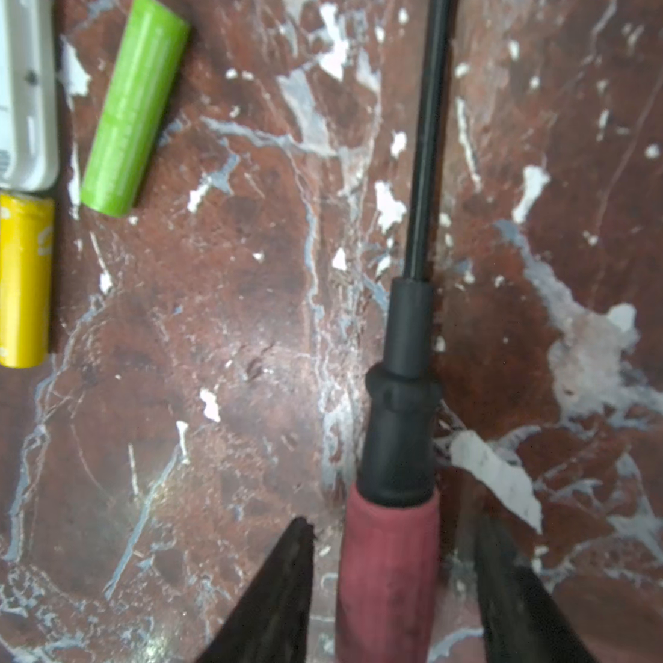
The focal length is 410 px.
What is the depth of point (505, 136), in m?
0.08
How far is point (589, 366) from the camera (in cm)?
8.3
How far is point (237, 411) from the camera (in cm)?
10.6
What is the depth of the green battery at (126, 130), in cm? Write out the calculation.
Physical size: about 4.3 cm
Edges: (102, 212), (164, 6)
Apparent size = sqrt((164 - 102)^2 + (212 - 6)^2) = 215 px
Distance from the camera = focal length * physical size / apparent size = 410 * 4.3 / 215 = 8.2 cm
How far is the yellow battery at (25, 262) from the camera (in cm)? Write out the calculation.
Physical size: about 4.3 cm
Edges: (24, 368), (26, 195)
Apparent size = sqrt((26 - 24)^2 + (368 - 195)^2) = 173 px
Distance from the camera = focal length * physical size / apparent size = 410 * 4.3 / 173 = 10.2 cm
